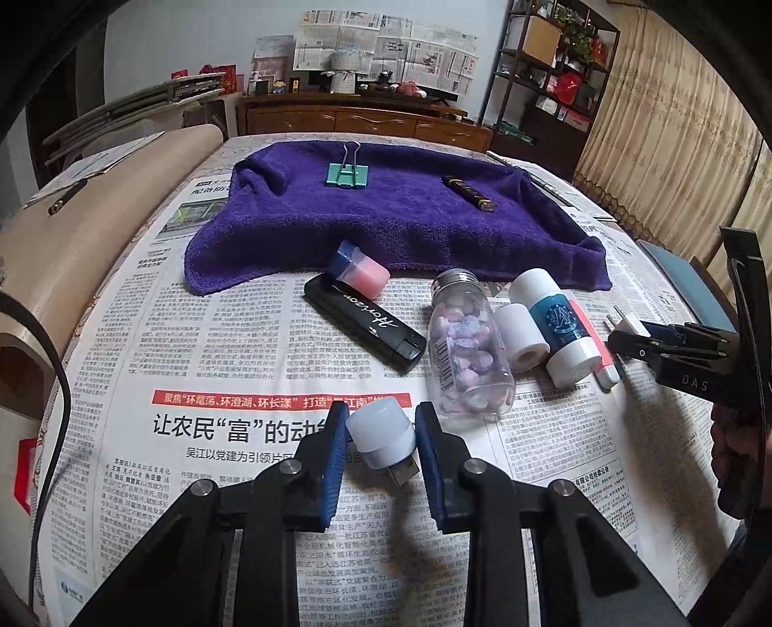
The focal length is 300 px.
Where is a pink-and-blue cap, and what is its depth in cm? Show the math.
Pixel: (360, 272)
Edge pixels: (334, 255), (385, 286)
Size in pixels = sqrt((385 - 334)^2 + (286 - 255)^2) = 60 px
Real size ≈ 3.3 cm
Distance = focal length * real size / size in pixels = 300 * 3.3 / 60 = 16.5 cm
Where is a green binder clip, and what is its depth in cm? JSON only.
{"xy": [346, 174], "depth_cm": 27.6}
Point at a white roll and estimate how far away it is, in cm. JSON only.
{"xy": [522, 339], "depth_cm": 14.7}
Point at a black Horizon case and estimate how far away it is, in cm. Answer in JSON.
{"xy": [365, 327], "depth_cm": 15.6}
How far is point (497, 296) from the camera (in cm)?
20.6
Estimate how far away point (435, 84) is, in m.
1.536
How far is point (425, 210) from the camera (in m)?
0.267
